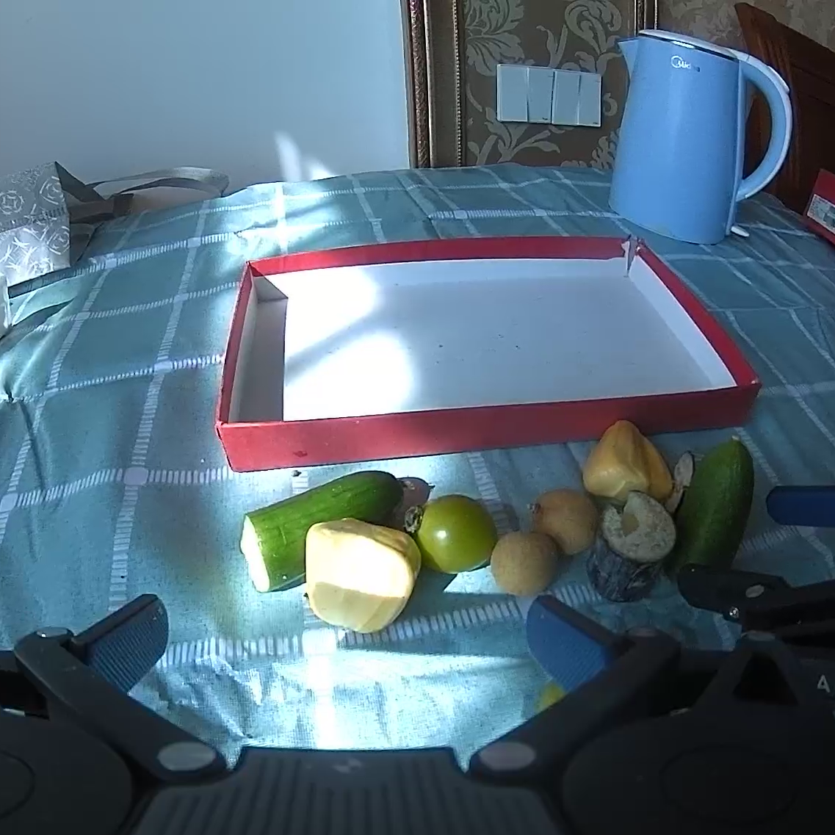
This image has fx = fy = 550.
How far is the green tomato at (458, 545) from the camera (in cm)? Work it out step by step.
Actual span ≈ 3.3 cm
Opposite edges: (437, 499), (470, 571)
Span in the image = √((470 - 437)² + (571 - 499)²) = 79 px
Depth = focal length · actual span / span in the image = 550 · 3.3 / 79 = 23.0 cm
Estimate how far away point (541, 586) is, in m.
0.211
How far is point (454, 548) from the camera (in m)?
0.216
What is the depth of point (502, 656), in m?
0.202
